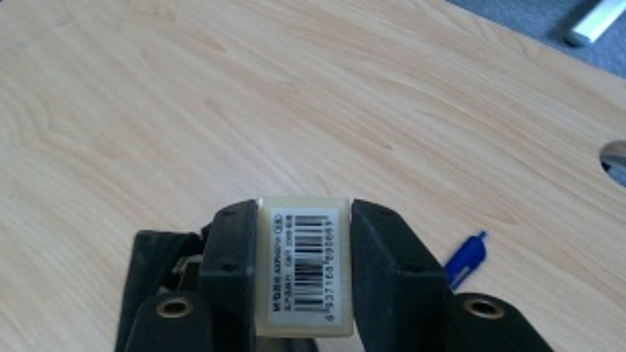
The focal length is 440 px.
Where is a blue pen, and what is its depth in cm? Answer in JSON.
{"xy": [470, 255], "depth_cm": 27.3}
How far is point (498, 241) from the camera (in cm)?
28.8
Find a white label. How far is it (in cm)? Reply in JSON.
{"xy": [305, 226], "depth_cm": 11.1}
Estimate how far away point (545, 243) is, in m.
0.29
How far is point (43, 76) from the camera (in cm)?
39.0
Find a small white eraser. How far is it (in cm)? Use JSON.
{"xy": [303, 285], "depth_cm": 10.2}
